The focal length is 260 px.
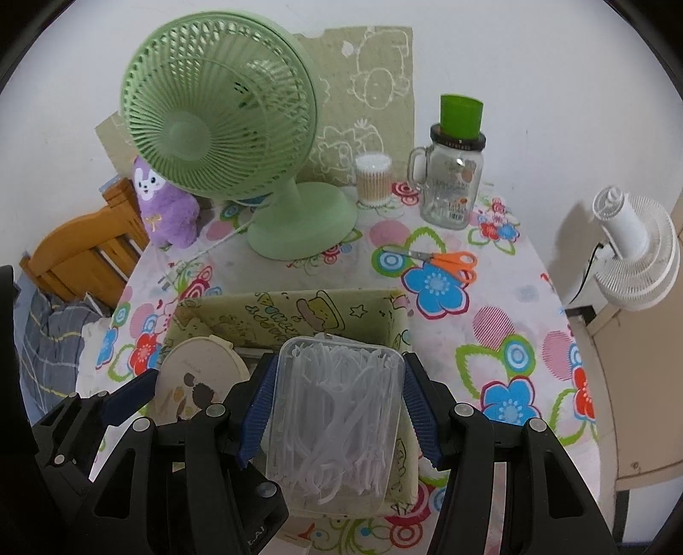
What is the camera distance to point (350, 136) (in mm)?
381

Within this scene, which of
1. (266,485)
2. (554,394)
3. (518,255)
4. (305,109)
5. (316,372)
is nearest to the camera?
(266,485)

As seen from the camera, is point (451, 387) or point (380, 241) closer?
point (451, 387)

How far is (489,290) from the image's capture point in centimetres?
28.6

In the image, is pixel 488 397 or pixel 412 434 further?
pixel 488 397

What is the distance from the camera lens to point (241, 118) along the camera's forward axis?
0.530 ft

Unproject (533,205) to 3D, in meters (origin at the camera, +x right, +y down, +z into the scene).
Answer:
(0.447, -0.201, 0.462)

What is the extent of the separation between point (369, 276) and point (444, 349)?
12.7 centimetres

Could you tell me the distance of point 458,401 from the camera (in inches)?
8.70

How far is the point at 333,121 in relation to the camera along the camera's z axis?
358 millimetres

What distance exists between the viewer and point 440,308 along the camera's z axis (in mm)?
282

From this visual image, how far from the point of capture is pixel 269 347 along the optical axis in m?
0.253

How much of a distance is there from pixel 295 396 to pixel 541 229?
0.707 meters

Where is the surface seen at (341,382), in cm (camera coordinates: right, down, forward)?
(0.1, 4.1, 11.4)

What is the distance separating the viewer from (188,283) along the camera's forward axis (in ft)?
1.186

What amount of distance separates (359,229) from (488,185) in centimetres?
28.0

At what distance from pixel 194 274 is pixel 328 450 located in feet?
1.194
